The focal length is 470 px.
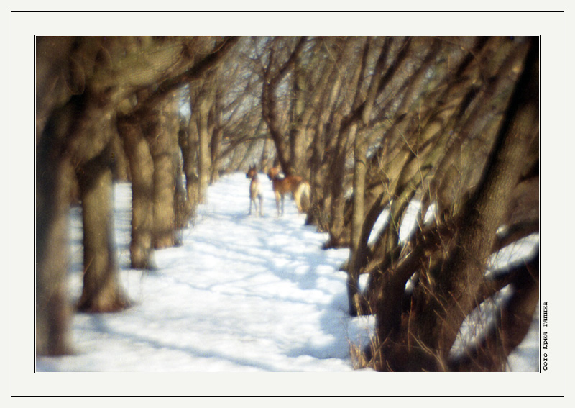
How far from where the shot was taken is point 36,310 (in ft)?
11.8

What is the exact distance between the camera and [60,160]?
356 centimetres

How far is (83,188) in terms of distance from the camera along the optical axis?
489cm

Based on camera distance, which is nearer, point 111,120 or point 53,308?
point 53,308

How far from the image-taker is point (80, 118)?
11.7 feet

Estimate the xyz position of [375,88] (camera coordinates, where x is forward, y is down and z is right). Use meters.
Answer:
(6.62, -1.62, 1.23)

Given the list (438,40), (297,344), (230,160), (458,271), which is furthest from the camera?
(230,160)

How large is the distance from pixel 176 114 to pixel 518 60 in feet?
24.2

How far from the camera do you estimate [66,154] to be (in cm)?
357

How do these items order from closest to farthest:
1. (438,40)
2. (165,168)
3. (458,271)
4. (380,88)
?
(458,271) → (438,40) → (380,88) → (165,168)

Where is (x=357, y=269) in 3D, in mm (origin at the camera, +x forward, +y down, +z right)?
(5676, 786, 842)

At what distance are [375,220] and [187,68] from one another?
8.56 ft

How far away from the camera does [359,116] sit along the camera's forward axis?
6867 mm

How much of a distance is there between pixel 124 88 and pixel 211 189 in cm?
2163

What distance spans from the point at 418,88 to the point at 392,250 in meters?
3.39

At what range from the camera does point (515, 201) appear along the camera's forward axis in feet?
10.8

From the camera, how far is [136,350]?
418 centimetres

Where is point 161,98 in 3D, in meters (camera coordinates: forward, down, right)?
(5.09, -1.13, -1.36)

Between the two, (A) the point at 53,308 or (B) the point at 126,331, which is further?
(B) the point at 126,331

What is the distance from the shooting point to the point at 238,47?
30.4ft

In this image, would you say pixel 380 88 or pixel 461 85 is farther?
pixel 380 88

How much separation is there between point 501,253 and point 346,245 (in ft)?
21.5

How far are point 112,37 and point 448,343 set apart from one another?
12.8 feet
